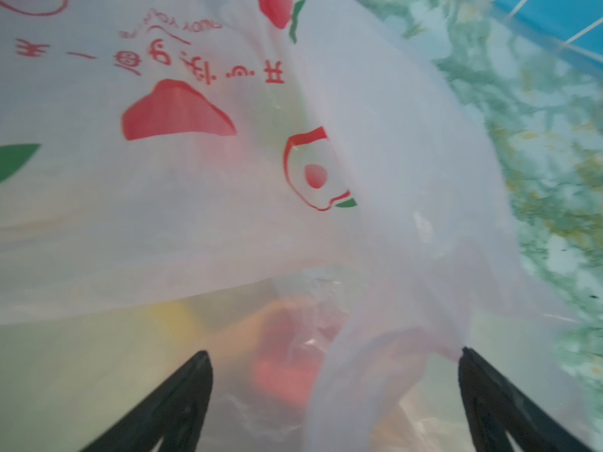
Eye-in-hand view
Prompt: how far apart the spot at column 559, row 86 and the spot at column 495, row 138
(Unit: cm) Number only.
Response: 11.3

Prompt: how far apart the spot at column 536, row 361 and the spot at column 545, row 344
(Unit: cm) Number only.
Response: 2.1

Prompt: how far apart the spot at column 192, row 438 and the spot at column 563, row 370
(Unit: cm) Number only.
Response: 39.1

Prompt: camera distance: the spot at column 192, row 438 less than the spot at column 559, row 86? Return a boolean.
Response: True

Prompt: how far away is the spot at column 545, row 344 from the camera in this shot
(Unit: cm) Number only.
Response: 26.2

